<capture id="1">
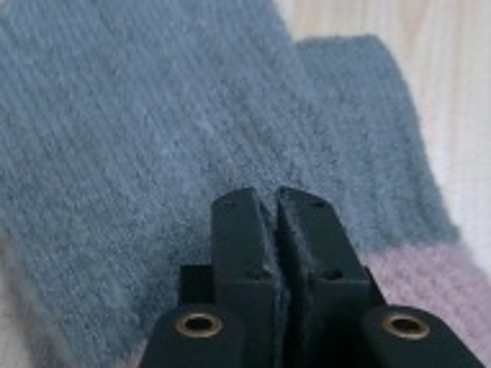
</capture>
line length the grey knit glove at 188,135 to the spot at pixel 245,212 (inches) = 1.8
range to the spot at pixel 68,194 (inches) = 4.9
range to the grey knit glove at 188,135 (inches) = 5.7
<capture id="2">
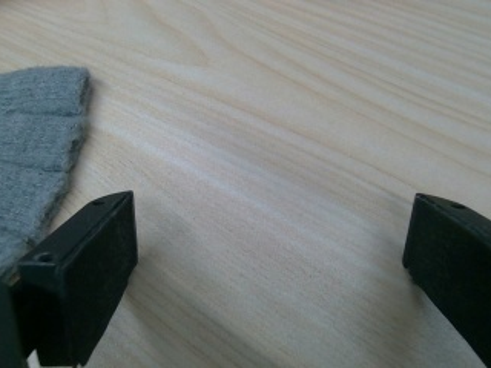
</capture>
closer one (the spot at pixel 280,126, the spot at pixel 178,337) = spot at pixel 178,337
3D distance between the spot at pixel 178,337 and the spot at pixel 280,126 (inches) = 3.2
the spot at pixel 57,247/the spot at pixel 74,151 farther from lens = spot at pixel 74,151
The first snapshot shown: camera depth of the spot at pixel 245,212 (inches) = 4.2
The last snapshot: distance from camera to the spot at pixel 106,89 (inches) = 5.4
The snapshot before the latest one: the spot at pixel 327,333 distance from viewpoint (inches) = 3.2
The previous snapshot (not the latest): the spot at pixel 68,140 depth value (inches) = 5.2
